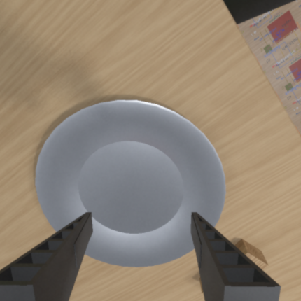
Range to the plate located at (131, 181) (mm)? 350 millimeters
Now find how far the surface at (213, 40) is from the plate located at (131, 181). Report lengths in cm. 20.7 centimeters
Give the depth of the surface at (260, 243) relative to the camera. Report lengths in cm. 38.4 centimeters
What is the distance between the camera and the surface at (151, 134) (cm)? 31.9 centimeters
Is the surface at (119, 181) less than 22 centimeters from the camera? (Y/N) N
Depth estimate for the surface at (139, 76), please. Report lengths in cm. 30.3 centimeters
